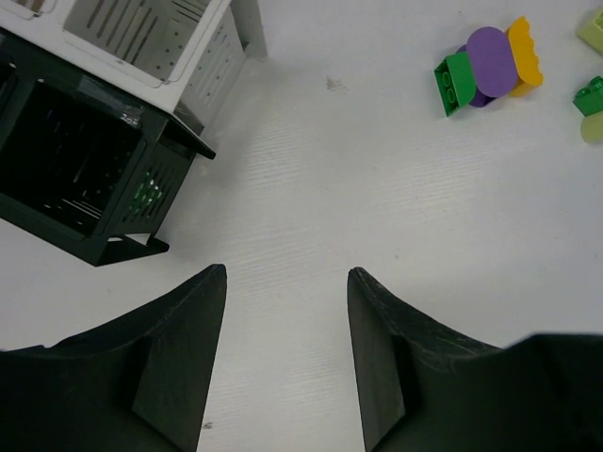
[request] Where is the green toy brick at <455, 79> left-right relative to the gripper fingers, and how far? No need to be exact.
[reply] Right: 14 centimetres
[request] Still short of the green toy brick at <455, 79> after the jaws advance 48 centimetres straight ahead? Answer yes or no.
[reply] No
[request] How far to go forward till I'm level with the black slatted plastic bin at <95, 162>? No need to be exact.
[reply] 18 centimetres
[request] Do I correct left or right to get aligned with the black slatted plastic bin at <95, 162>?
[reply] Left
